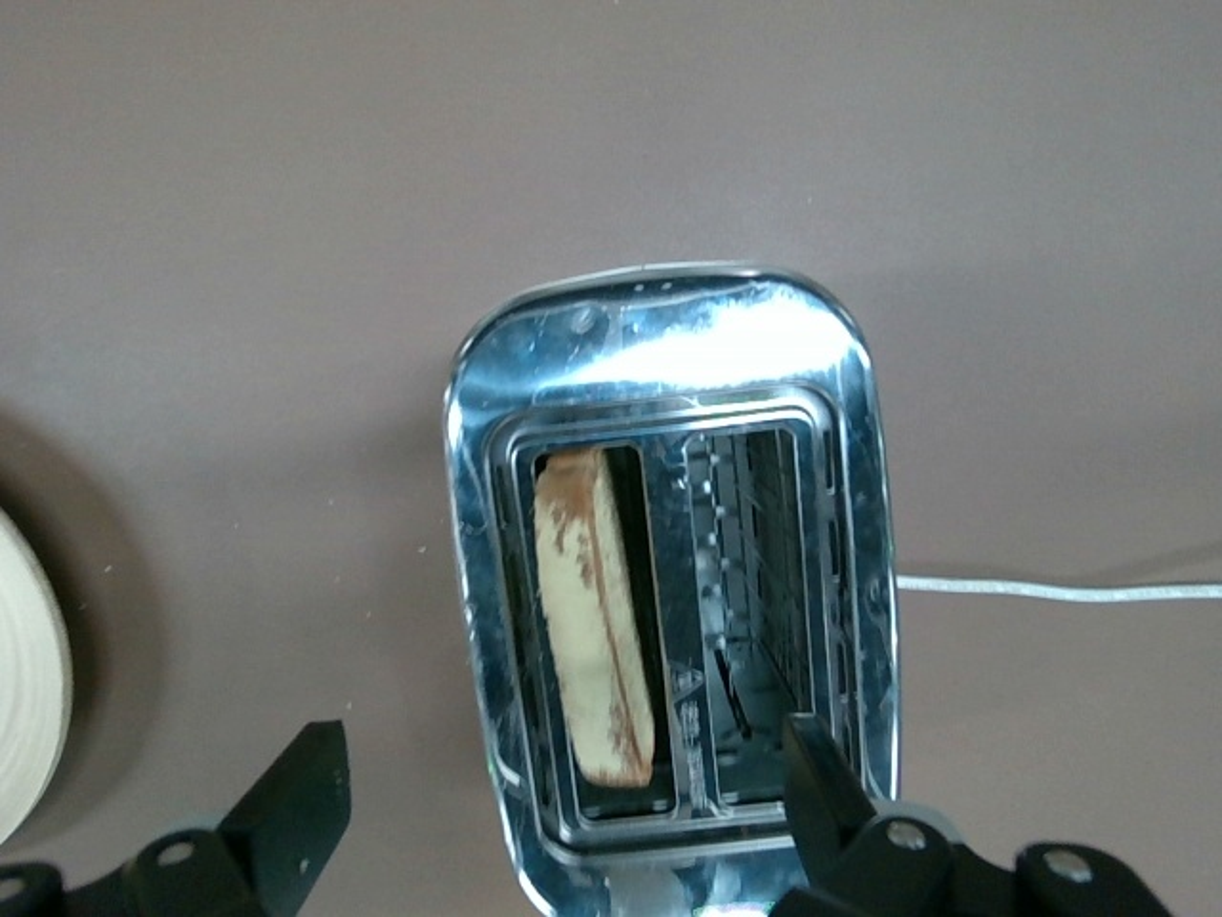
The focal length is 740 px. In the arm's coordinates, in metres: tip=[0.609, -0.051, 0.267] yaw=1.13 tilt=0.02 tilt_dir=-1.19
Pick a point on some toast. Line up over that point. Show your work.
Toast: pixel (596, 614)
Going straight down, the gripper lands at: (579, 645)
Error right in the image ~ 0.006 m
Error up in the image ~ 0.009 m
Image right, in the arm's axes = (cos(yaw), sin(yaw)) = (cos(1.13), sin(1.13)) = (0.427, 0.904)
Image up, in the arm's axes = (-sin(yaw), cos(yaw)) = (-0.904, 0.427)
Move = error right * image right + error up * image up = 0.006 * (0.427, 0.904) + 0.009 * (-0.904, 0.427) = (-0.006, 0.009) m
Goal = tip + move = (0.609, -0.051) + (-0.006, 0.009) = (0.603, -0.042) m
Distance to move = sqrt((-0.006)**2 + 0.009**2) = 0.011 m
Lined up already (within 0.02 m)? 0.011 < 0.02, so yes
